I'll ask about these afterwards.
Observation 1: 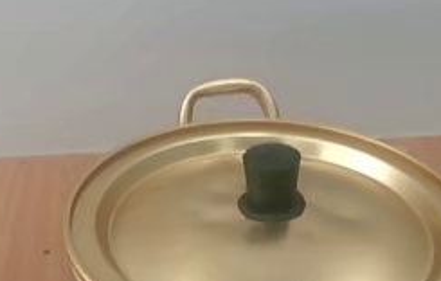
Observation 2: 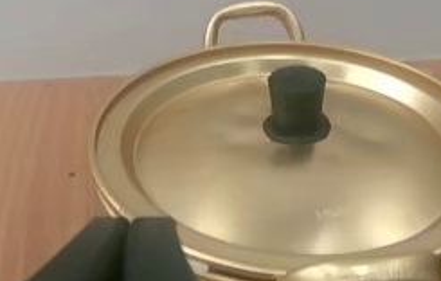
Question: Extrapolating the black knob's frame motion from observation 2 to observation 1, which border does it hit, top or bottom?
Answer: Bottom

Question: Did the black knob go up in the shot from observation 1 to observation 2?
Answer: Yes

